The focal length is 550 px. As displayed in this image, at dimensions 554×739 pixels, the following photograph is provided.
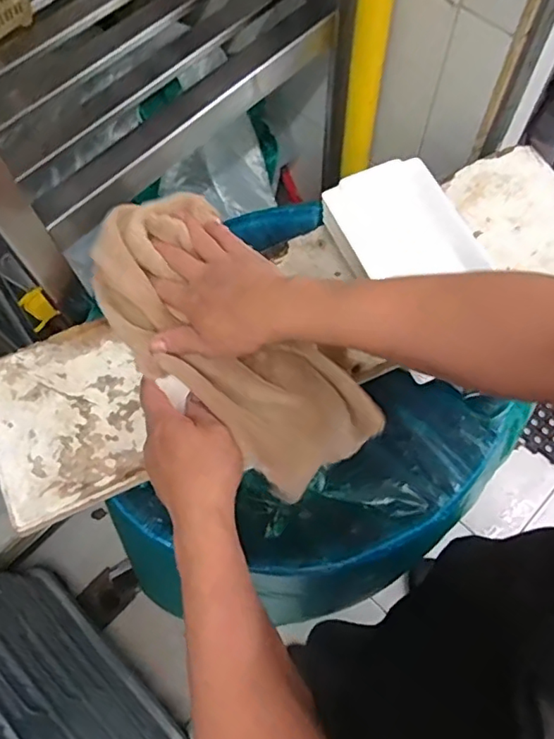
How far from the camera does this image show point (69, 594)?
1.269 metres

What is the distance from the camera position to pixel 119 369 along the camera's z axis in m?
0.620

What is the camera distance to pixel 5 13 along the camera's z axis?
663 millimetres

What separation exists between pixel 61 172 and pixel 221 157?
0.263 meters

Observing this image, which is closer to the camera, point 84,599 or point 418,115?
point 418,115

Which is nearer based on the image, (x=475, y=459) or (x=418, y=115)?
(x=475, y=459)

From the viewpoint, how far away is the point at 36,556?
1.273 meters

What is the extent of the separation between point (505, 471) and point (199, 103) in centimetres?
124.7

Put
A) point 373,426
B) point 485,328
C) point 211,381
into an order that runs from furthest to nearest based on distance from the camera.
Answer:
1. point 373,426
2. point 211,381
3. point 485,328

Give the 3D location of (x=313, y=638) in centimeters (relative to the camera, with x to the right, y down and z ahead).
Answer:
(5.7, 42.3, 87.0)

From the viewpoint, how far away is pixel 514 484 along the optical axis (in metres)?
1.470

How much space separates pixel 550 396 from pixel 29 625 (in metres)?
1.002

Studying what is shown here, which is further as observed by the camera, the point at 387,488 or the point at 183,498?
the point at 387,488

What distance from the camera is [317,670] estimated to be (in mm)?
837

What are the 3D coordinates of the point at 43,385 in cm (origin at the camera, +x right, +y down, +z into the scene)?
(-26.2, 1.8, 61.8)

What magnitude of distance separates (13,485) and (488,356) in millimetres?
479

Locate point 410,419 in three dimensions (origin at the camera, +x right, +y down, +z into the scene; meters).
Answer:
(0.148, 0.056, 0.610)

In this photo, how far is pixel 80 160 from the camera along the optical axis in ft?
3.020

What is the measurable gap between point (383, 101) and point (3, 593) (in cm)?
106.5

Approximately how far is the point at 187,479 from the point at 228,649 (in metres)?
0.123

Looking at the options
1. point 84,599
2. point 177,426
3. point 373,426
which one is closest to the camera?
point 177,426

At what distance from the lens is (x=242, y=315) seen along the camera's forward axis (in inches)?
18.71

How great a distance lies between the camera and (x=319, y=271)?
65.8 centimetres
